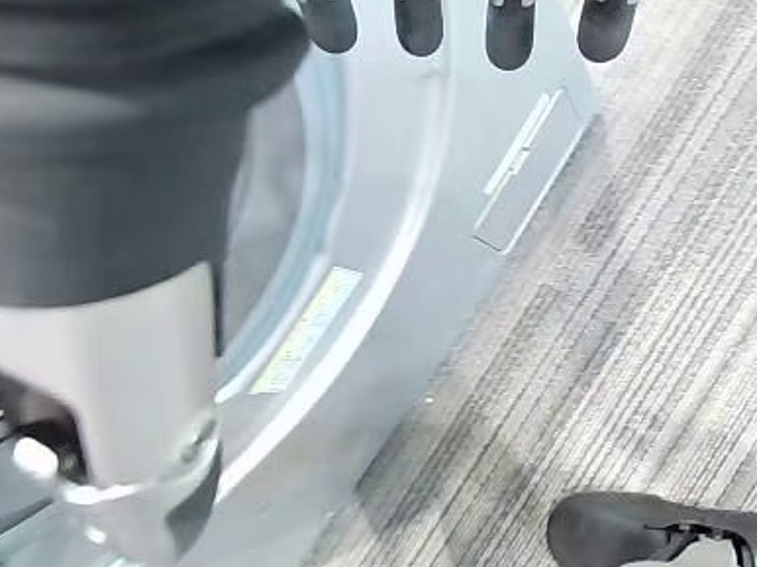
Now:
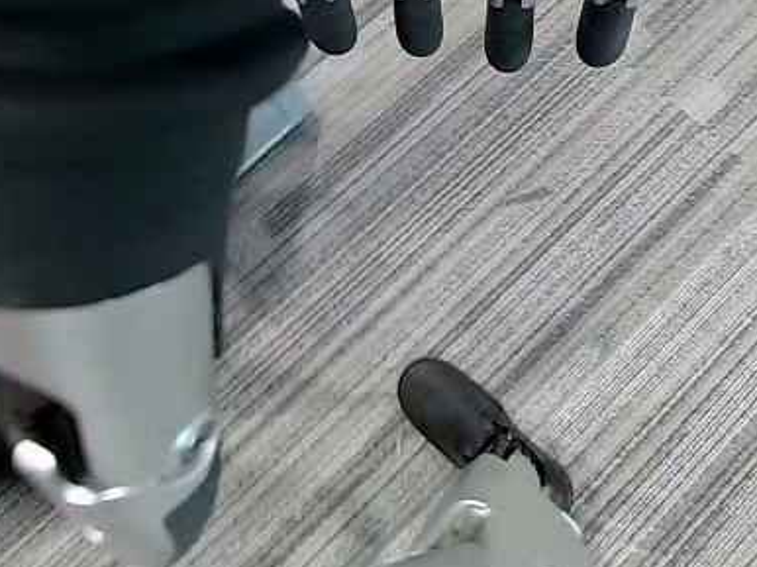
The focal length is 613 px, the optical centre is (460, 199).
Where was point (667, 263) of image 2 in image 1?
out of view
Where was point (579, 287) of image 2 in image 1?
out of view
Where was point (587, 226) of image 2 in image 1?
out of view
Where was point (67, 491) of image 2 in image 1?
on the gripper
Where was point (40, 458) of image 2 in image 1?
on the gripper
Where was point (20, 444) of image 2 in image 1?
on the gripper
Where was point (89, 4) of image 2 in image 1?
on the gripper
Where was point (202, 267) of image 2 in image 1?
on the gripper
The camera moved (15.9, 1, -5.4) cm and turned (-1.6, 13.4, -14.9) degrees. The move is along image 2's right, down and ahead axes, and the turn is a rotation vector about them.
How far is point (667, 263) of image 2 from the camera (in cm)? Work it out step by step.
Same point in image 1: out of view, so can't triangulate
Estimated depth ≈ 56.9 cm
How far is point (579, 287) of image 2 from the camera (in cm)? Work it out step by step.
Same point in image 1: out of view, so can't triangulate
Estimated depth ≈ 56.4 cm
